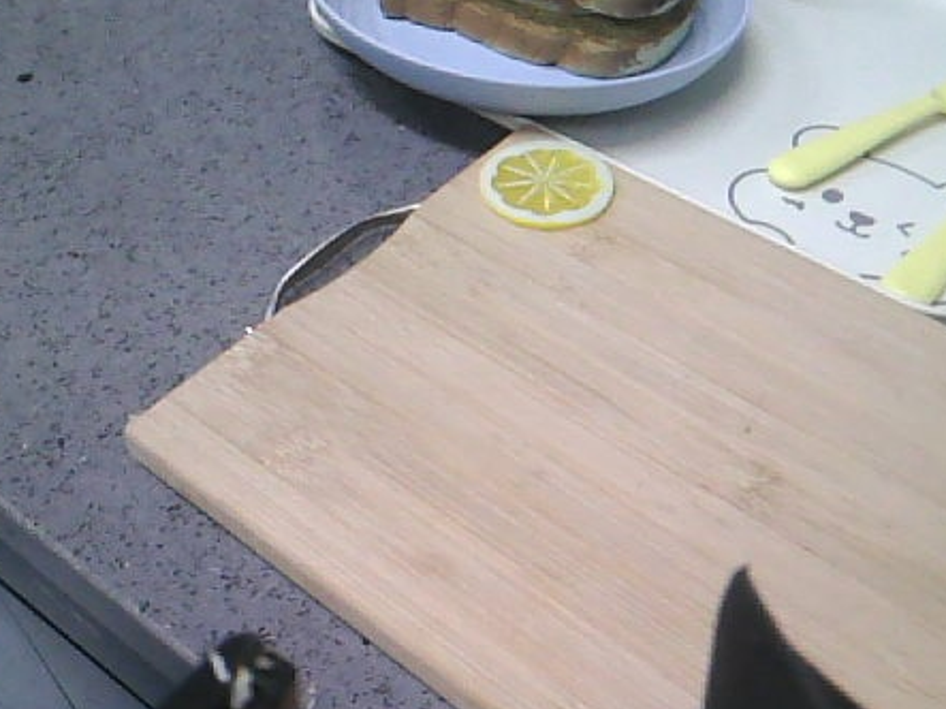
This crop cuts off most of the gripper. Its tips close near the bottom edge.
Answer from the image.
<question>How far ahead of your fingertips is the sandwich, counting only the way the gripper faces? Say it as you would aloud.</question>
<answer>four hundred twenty-four millimetres</answer>
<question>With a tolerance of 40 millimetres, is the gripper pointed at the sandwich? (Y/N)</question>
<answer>N</answer>
